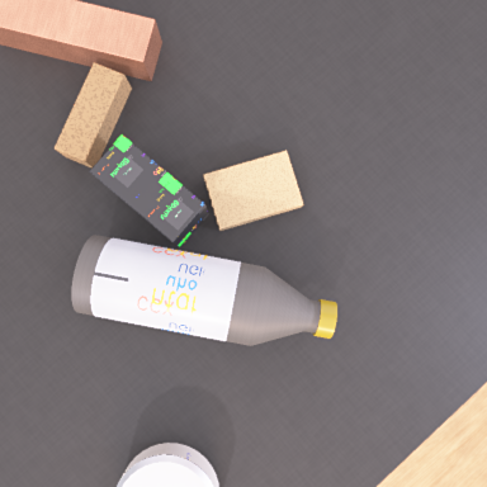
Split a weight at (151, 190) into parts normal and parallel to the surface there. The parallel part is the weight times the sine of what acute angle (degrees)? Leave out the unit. 0
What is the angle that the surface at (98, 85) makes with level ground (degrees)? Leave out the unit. 0
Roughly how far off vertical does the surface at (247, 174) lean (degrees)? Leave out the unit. 90
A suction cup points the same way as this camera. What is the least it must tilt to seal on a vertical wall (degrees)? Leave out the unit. 85
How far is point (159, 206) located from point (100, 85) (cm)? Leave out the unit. 12
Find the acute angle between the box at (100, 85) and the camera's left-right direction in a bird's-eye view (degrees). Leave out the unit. 67
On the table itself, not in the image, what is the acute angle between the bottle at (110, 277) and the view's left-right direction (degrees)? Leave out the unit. 11
